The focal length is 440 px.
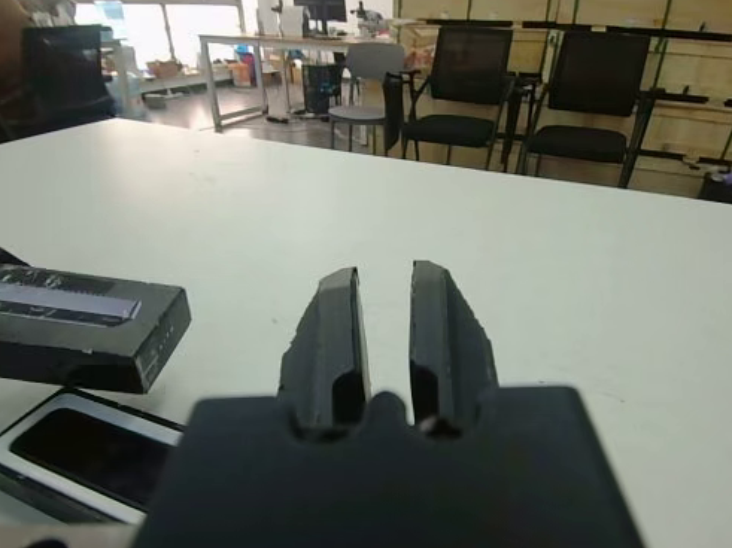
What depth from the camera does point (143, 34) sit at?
4.250 meters

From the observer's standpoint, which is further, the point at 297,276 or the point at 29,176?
the point at 29,176

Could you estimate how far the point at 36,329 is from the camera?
205 millimetres

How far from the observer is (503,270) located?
38.3 cm

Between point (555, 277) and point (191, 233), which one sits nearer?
point (555, 277)

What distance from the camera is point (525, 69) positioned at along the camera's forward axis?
2.575 m

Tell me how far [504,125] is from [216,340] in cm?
249.5

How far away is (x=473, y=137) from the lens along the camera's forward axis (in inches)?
86.09

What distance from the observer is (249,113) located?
4108mm

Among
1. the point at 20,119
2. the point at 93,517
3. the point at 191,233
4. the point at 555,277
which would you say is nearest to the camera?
the point at 93,517

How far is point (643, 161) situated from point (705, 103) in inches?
14.84

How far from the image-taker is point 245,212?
0.498 metres

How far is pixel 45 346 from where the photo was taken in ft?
0.650

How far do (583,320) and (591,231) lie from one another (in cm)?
17.2

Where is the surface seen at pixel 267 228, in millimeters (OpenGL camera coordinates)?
(-99, 46, -460)

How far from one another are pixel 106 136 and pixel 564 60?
7.418 ft

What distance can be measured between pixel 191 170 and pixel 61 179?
156 millimetres

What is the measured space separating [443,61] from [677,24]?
45.92 inches

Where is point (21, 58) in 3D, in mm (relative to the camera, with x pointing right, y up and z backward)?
(-1436, 898, -1954)

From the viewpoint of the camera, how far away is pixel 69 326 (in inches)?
8.17

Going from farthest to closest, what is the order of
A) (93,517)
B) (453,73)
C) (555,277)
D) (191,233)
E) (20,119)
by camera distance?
(453,73), (20,119), (191,233), (555,277), (93,517)

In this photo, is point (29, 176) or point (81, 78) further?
point (81, 78)

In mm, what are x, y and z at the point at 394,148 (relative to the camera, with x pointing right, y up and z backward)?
(172, 752, -2676)
